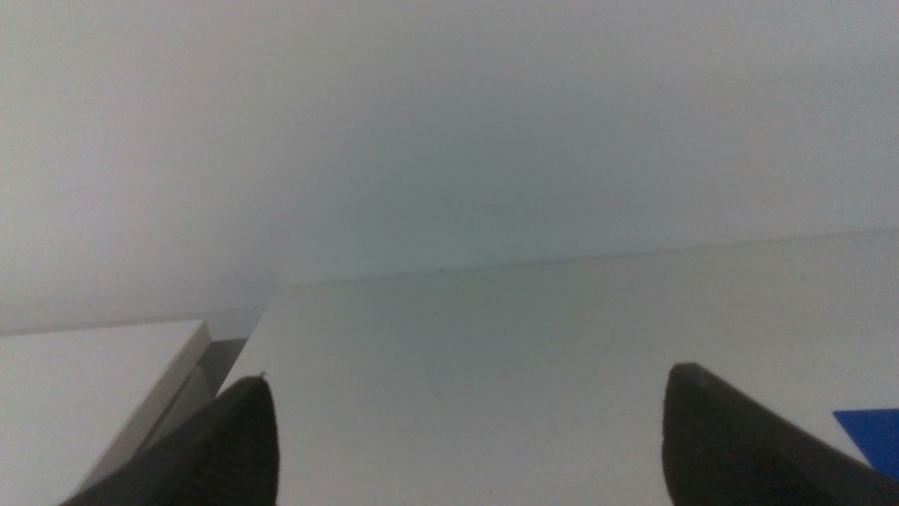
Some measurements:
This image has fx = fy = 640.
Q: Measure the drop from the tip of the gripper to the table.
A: ~19.9 centimeters
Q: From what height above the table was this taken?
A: ~27.4 centimeters
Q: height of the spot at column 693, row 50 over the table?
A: ~19.5 centimeters
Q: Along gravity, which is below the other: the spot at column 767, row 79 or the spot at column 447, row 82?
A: the spot at column 767, row 79
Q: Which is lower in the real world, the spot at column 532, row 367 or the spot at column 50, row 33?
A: the spot at column 532, row 367
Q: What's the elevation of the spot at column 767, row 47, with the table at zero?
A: ~19.2 centimeters
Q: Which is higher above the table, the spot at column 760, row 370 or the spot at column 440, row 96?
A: the spot at column 440, row 96
